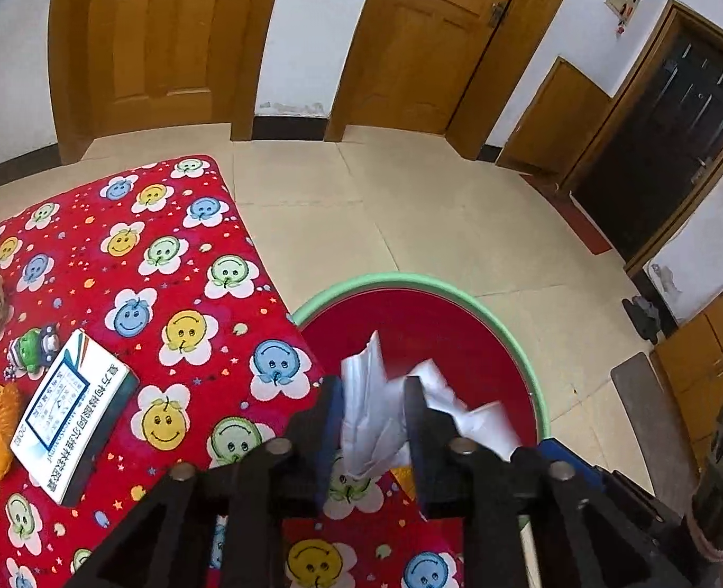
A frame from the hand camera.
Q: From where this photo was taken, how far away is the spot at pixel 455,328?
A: 11.9 inches
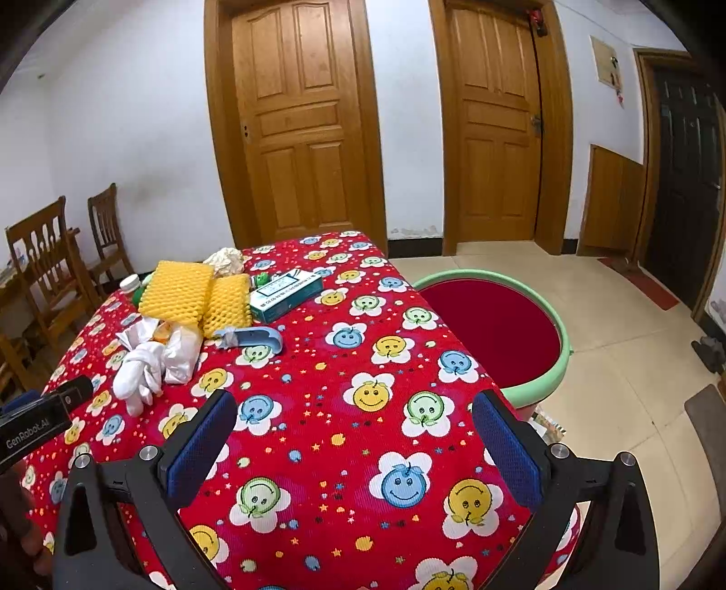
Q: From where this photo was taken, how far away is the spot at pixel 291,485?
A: 5.6 inches
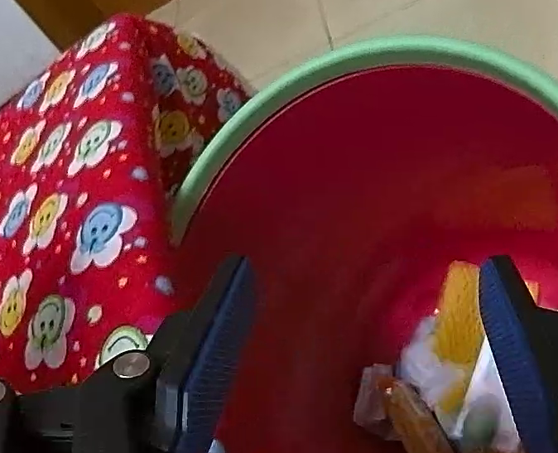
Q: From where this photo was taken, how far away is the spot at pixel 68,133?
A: 12.1 inches
